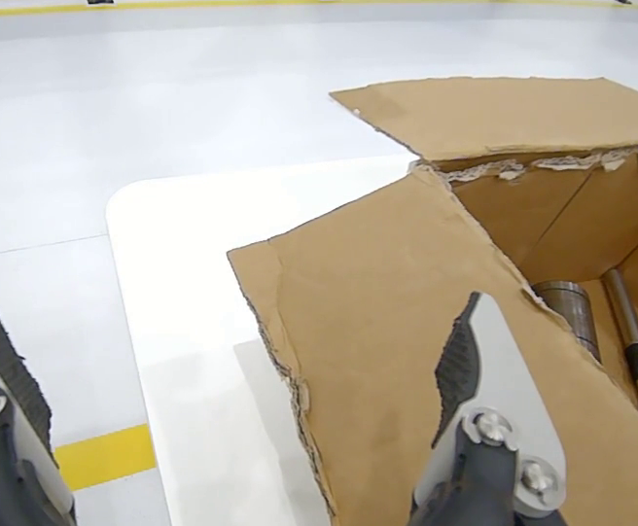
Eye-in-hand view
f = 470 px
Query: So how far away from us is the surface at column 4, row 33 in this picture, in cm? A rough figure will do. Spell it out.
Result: one hundred ninety-two centimetres
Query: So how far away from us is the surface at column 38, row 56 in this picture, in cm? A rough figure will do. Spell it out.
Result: one hundred eighty-four centimetres
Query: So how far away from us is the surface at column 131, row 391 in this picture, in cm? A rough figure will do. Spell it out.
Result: ninety-eight centimetres
